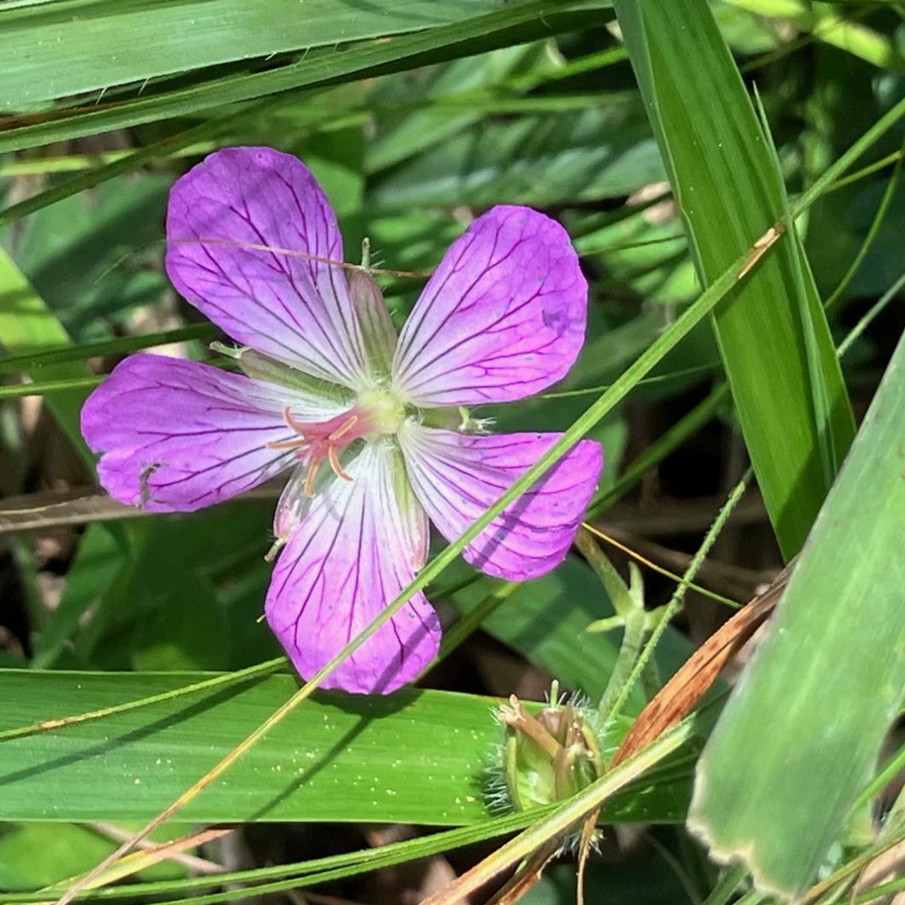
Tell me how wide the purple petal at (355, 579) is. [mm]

11 mm

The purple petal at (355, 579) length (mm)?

16 mm

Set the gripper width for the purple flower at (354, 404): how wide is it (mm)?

33 mm

